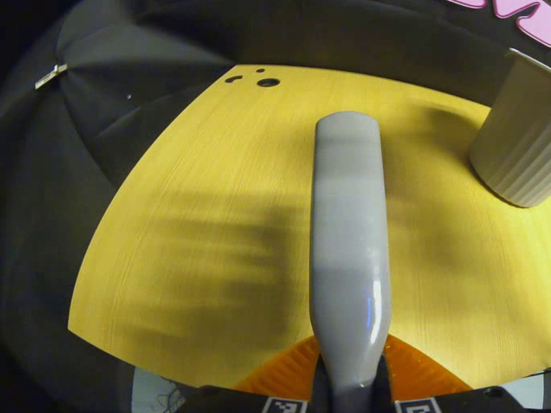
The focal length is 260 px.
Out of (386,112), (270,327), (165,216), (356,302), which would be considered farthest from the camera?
(386,112)

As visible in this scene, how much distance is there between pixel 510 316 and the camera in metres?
0.176

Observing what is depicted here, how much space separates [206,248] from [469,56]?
658 mm

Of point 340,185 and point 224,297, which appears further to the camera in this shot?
point 224,297

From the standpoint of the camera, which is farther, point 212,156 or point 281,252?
point 212,156

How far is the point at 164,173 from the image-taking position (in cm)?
35.6

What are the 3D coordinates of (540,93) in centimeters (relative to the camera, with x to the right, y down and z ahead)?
(30.0, -17.4, 15.7)

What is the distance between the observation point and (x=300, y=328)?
8.37 inches

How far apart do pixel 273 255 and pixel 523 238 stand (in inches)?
13.63

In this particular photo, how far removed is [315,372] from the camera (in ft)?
0.298

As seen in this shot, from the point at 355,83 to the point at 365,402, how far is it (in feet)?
1.995

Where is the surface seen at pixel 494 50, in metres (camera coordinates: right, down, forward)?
(0.429, -0.415, 0.308)

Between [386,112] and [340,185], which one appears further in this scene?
[386,112]

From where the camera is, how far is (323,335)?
0.094m

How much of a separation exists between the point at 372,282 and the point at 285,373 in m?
0.061

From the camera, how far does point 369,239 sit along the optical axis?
0.102 m

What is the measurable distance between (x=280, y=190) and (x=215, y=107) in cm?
27.2

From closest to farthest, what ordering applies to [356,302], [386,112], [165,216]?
[356,302] → [165,216] → [386,112]

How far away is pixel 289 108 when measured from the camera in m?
0.437

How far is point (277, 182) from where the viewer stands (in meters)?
0.326

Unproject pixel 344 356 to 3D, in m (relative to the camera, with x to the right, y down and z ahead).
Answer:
(0.023, 0.070, 0.086)

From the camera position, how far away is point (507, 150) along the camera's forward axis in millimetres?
247

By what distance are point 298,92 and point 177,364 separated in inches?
20.85
